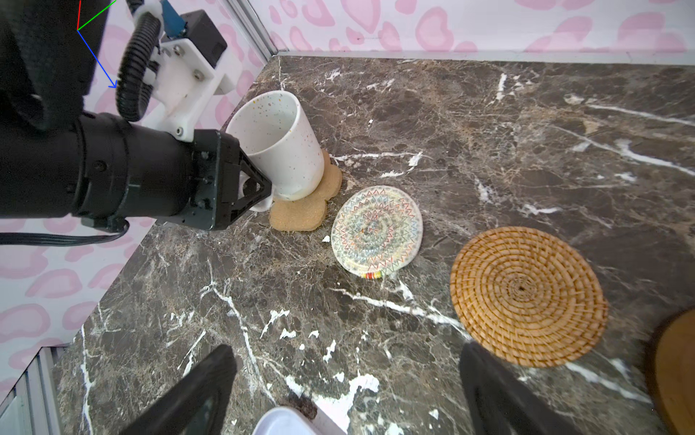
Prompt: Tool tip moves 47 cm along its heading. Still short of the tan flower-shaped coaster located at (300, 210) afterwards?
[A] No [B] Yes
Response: A

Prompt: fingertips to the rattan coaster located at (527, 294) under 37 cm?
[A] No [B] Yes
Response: B

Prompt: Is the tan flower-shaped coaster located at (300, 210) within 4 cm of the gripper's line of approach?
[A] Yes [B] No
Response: B

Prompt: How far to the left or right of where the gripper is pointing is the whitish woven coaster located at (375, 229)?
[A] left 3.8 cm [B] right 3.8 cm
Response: B

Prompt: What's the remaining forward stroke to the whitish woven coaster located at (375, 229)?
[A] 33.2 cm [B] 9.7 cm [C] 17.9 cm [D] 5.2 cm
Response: C

